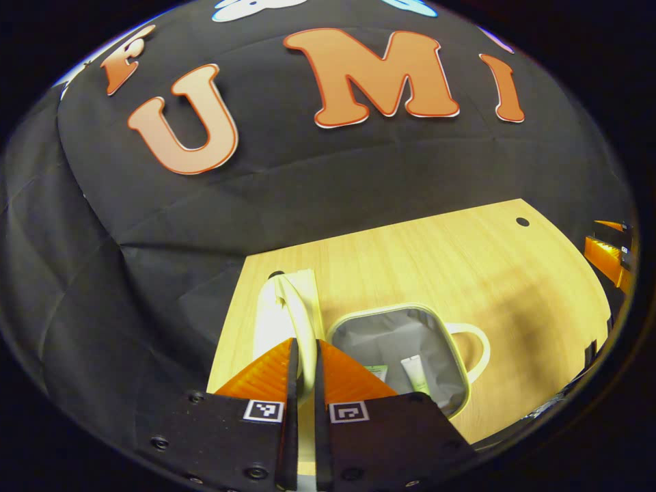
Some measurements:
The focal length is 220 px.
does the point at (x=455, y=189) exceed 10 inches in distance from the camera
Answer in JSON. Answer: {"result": true}
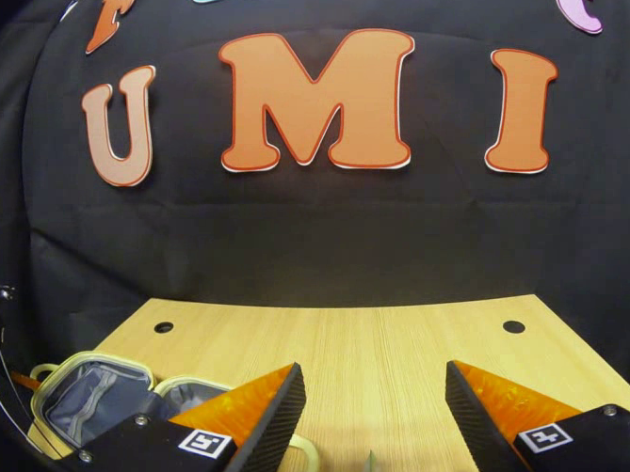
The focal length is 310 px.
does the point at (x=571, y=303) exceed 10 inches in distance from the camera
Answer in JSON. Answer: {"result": true}
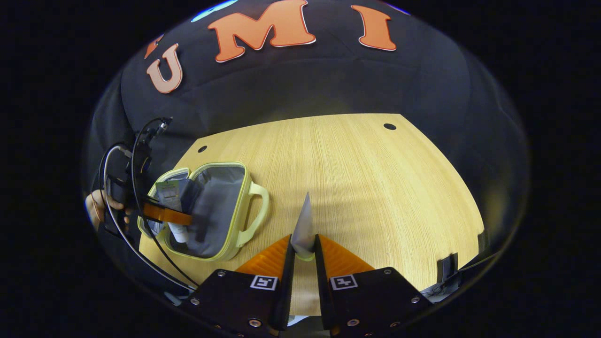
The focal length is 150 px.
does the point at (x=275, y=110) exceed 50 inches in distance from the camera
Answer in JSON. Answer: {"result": false}
